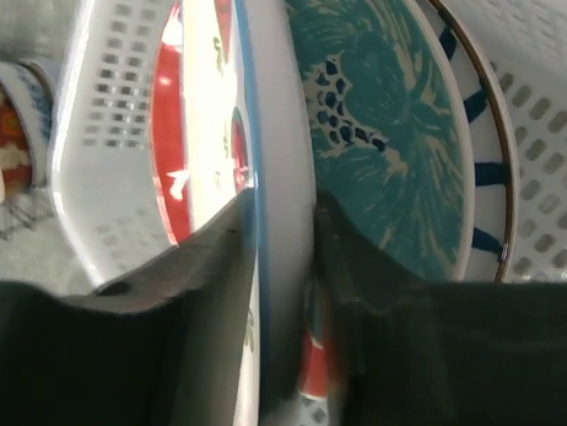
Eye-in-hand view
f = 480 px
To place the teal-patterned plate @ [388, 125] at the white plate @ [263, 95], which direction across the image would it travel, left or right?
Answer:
Left.
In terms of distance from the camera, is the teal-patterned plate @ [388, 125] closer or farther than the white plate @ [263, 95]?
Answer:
Farther.
